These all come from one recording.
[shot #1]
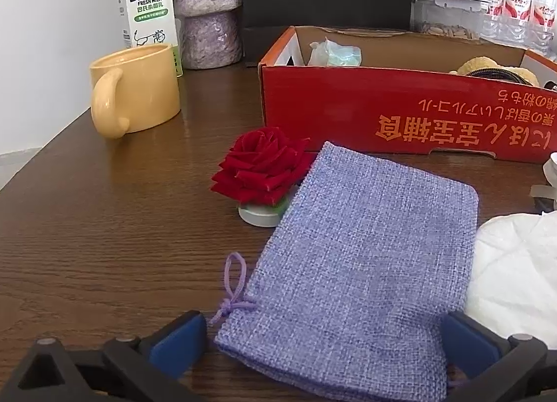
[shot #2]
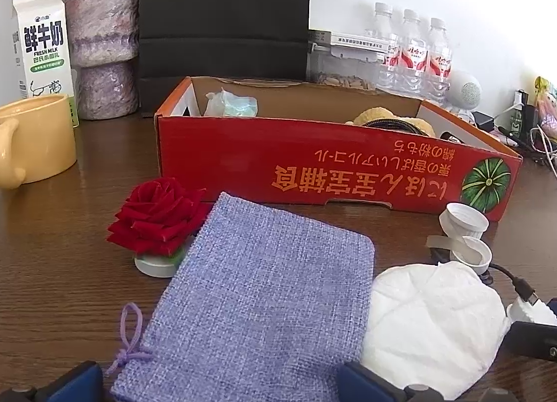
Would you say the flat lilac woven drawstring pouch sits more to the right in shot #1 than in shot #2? yes
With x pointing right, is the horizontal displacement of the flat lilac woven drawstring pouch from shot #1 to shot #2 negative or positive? negative
